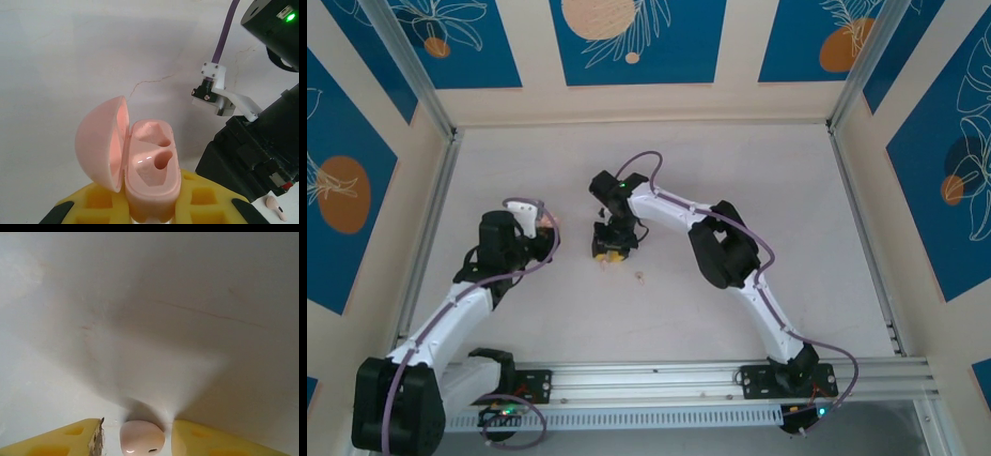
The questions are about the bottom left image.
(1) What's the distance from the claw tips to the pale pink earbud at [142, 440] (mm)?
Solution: 5 millimetres
